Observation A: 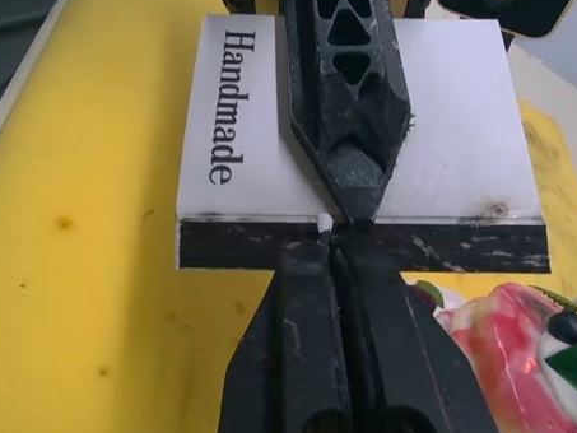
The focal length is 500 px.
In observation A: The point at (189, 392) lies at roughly 7 inches from the camera.
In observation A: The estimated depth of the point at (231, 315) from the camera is 8 inches.
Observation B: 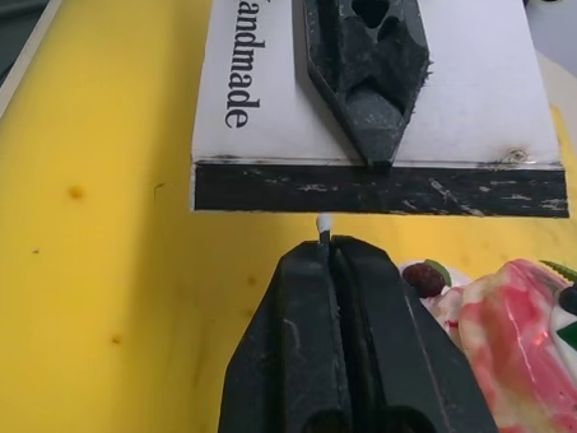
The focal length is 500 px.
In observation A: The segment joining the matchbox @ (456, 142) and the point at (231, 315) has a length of 5 inches.
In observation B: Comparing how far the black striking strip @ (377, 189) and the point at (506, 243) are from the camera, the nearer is the black striking strip @ (377, 189).
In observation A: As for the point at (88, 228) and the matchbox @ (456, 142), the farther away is the point at (88, 228).
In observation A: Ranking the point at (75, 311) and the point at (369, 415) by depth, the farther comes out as the point at (75, 311).
